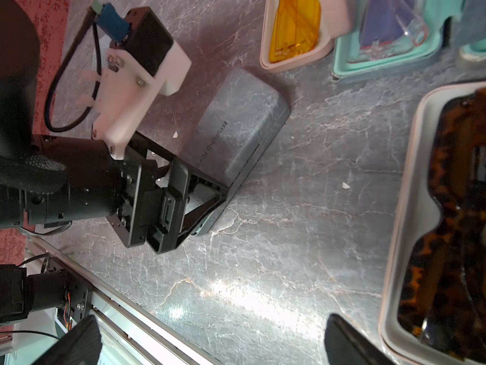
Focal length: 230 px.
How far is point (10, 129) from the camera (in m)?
0.093
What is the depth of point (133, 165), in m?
0.163
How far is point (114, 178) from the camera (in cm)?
17.0
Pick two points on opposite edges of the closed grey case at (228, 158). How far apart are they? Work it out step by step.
Physical size ≈ 7.0 cm
Edge pixels: (194, 134), (249, 172)
Apparent size = √((249 - 194)² + (172 - 134)²) = 67 px
